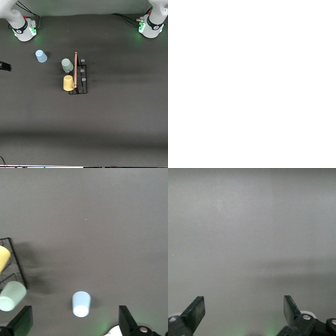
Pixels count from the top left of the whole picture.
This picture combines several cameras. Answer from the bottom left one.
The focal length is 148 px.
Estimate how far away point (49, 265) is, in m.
0.58
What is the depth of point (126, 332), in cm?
12.0
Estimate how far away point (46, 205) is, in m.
0.50
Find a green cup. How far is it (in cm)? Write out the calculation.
Pixel: (10, 297)
Edge pixels: (1, 310), (20, 283)
Span in pixels = sqrt((20 - 1)**2 + (310 - 283)**2) = 33 px
Real span ~ 10.8 cm
Distance = focal length * real span / span in pixels = 148 * 10.8 / 33 = 48.4 cm
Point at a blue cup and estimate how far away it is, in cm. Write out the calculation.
Pixel: (81, 304)
Edge pixels: (81, 291), (81, 317)
Span in pixels = 317 - 291 = 26 px
Real span ~ 10.5 cm
Distance = focal length * real span / span in pixels = 148 * 10.5 / 26 = 59.8 cm
